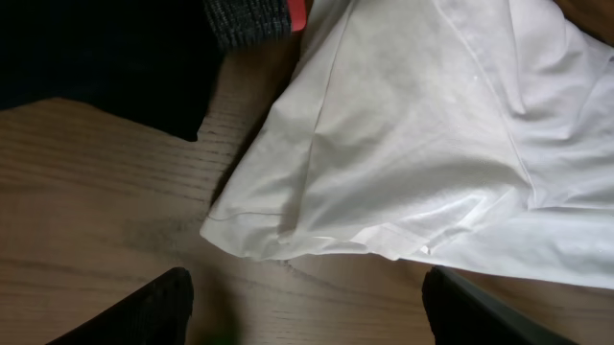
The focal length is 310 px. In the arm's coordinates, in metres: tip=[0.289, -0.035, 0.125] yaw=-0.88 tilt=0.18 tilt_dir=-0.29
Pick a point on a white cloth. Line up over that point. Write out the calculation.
White cloth: at (436, 135)
Where the gripper would land: (280, 163)
Offset right in the image ≈ 0.117 m
Offset up in the image ≈ 0.011 m
Image right, in the arm's axes = (cos(yaw), sin(yaw)) = (cos(-0.88), sin(-0.88)) = (0.637, -0.771)
Image up, in the arm's axes = (-sin(yaw), cos(yaw)) = (0.771, 0.637)
Move = offset right * image right + offset up * image up = 0.117 * (0.637, -0.771) + 0.011 * (0.771, 0.637) = (0.083, -0.083) m
New position = tip + move = (0.289, -0.035) + (0.083, -0.083) = (0.372, -0.118) m
Distance to move = sqrt(0.083^2 + (-0.083)^2) = 0.117 m
Lined up to begin with (within 0.02 m)? 0.117 >= 0.02, so no
